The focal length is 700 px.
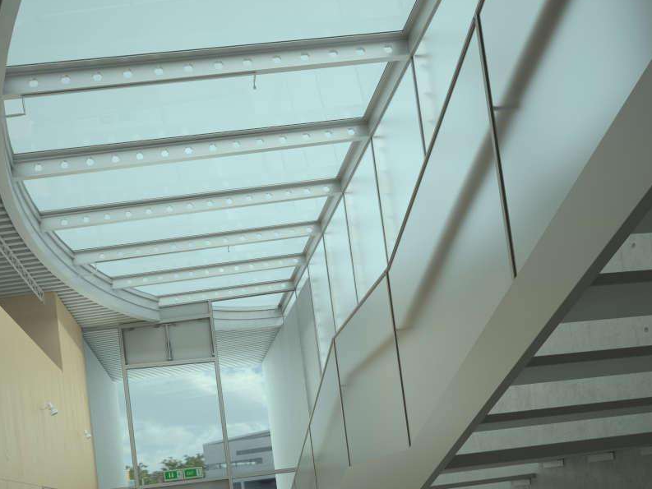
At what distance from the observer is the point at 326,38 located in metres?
8.09

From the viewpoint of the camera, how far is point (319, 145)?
385 inches

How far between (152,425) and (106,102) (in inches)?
325

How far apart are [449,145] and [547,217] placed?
872mm

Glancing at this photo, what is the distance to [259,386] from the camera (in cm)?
1523

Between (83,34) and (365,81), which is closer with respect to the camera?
(83,34)

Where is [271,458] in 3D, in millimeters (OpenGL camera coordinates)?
(-1175, -4530, -14703)

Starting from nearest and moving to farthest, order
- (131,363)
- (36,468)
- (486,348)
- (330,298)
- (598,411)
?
(486,348) → (598,411) → (36,468) → (330,298) → (131,363)

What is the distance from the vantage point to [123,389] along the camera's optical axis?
48.2 feet

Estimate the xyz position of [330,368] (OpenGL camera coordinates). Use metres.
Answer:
(0.04, -0.97, -5.60)

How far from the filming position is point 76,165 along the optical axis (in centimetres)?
903

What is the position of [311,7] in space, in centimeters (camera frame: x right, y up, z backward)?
(-15, 212, -759)

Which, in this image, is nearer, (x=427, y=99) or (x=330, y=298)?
(x=427, y=99)

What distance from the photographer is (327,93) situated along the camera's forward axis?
9.11 m

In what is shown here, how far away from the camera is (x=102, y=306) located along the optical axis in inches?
540

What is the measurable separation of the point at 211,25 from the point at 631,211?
6161 mm

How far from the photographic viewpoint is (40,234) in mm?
10344

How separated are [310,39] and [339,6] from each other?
50 centimetres

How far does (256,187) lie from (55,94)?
13.4 feet

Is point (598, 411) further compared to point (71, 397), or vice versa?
point (71, 397)

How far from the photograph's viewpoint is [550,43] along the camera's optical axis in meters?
2.38

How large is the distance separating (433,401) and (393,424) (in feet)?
2.33

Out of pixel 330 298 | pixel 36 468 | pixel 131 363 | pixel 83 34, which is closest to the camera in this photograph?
pixel 83 34
